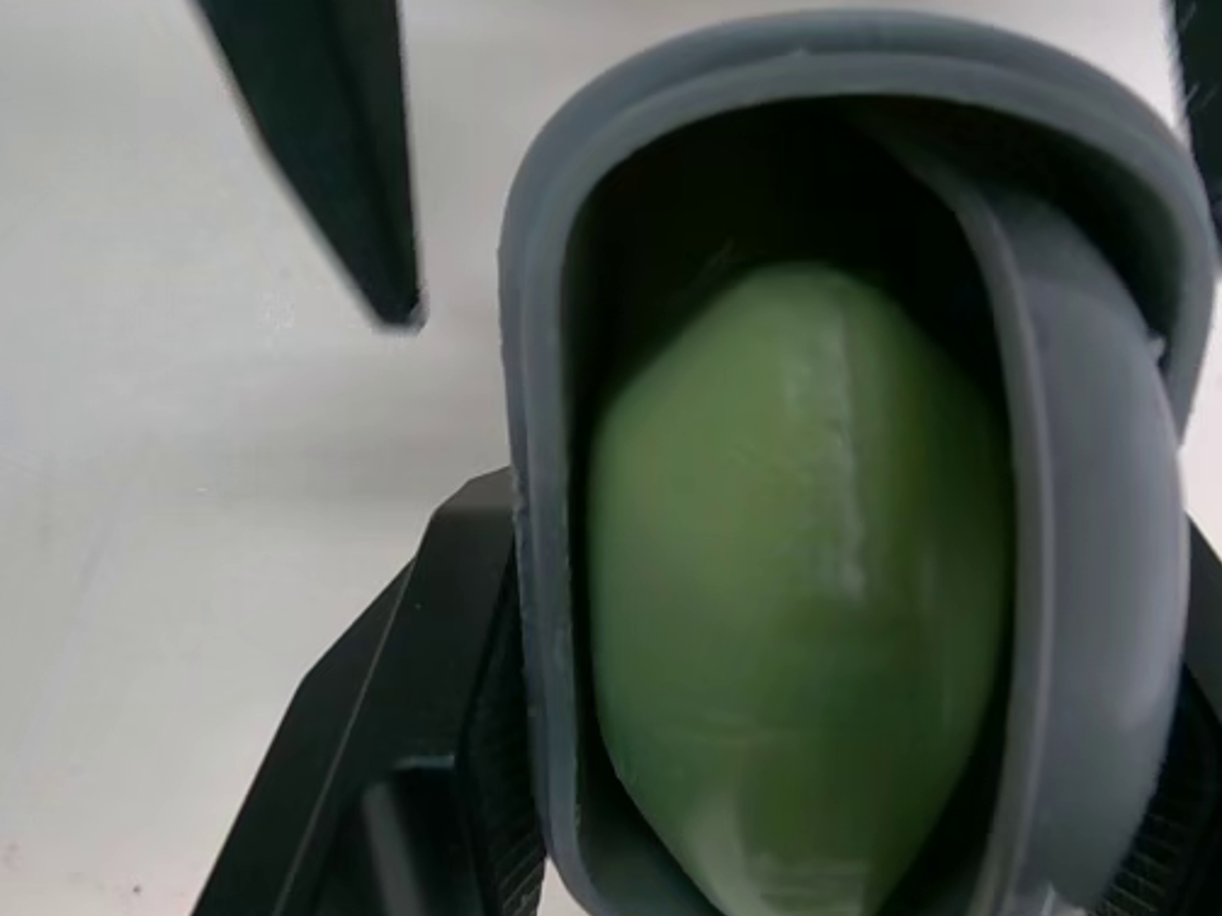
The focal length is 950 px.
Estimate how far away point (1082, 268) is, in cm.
5.7
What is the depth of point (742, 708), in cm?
5.5
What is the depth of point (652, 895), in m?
0.07
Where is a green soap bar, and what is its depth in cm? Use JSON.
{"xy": [798, 586], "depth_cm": 5.3}
